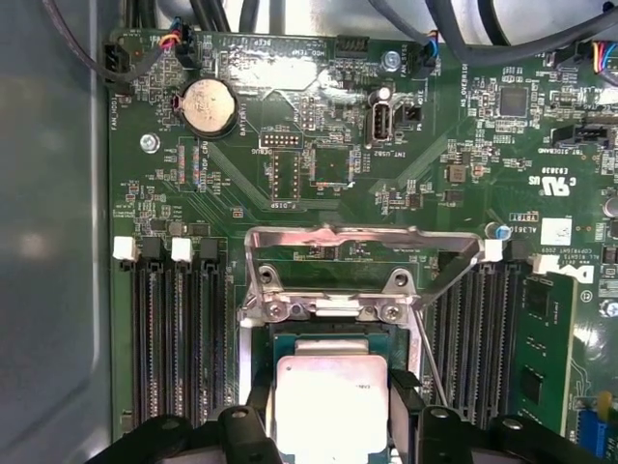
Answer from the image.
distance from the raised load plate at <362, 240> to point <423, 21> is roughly 100 mm
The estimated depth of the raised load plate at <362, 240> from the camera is 160 mm.
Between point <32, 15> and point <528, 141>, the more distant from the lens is point <528, 141>.
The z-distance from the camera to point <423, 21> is 166 mm.
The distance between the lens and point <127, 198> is 153 mm.
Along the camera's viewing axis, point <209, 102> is 146 mm out.
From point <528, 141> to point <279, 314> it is 126 mm.
